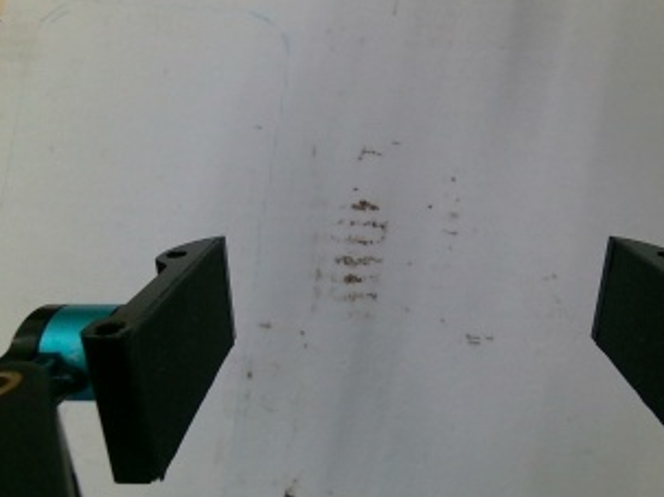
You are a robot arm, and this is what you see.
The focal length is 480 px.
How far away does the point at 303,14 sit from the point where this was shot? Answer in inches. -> The point at 303,14 appears at a camera distance of 12.1 inches.
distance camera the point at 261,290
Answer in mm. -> The depth of the point at 261,290 is 299 millimetres.
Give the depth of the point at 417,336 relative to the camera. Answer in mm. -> In camera coordinates, the point at 417,336 has a depth of 281 millimetres.
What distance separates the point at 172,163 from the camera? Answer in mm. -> From the viewpoint of this photo, the point at 172,163 is 314 millimetres away.
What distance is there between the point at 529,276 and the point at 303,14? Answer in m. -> From the point at 529,276 to the point at 303,14 it is 0.217 metres.
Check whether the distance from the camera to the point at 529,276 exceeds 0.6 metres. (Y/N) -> N
